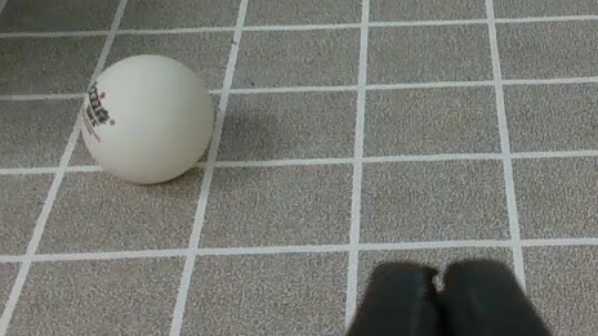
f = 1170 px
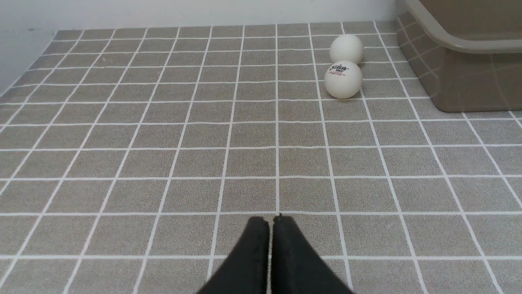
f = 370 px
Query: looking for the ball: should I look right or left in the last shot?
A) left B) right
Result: B) right
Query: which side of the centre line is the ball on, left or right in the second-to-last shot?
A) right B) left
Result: B) left
